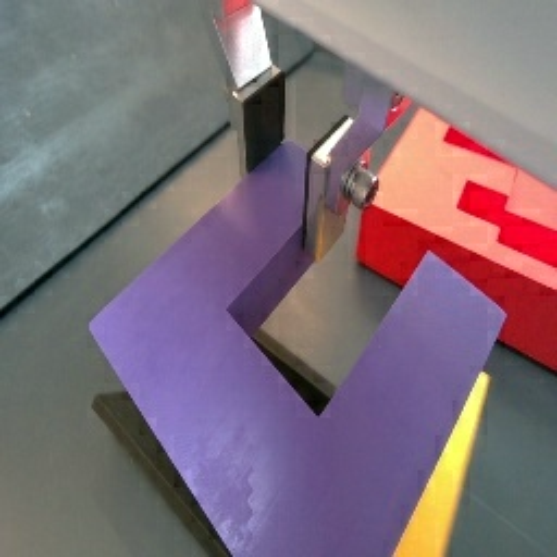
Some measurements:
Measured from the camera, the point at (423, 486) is 3.8 inches away.
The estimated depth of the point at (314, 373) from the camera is 7.7 inches.
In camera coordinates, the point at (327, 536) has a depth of 3.6 inches.
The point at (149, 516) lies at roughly 8.1 inches from the camera.
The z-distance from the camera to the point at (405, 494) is 3.8 inches.
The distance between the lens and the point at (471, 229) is 9.6 inches.
